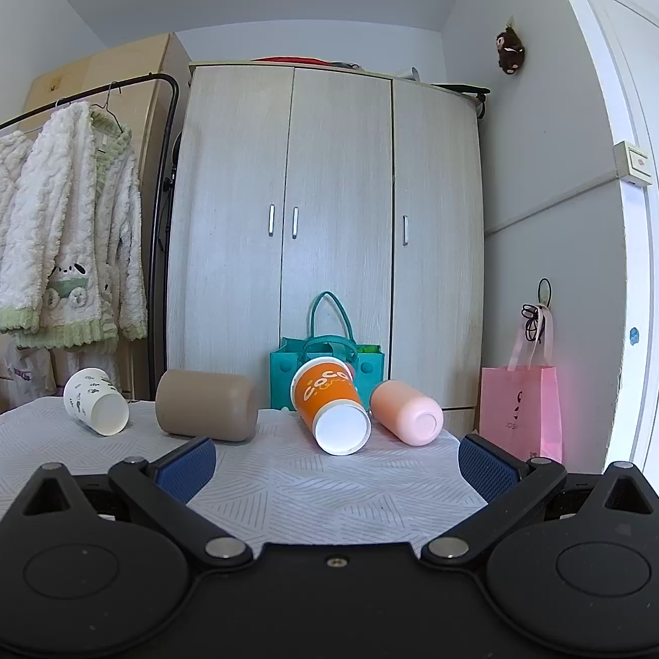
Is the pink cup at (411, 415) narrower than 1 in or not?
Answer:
no
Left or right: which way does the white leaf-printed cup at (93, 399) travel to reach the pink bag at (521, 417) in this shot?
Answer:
right
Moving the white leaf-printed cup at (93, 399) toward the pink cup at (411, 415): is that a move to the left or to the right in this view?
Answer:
right
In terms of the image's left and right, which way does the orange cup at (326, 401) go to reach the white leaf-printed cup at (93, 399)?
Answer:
left
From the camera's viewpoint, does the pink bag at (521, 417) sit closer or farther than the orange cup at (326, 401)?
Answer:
farther
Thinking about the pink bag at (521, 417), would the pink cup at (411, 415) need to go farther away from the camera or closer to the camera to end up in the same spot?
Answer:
farther
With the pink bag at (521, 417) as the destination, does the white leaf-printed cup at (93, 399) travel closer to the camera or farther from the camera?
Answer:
farther
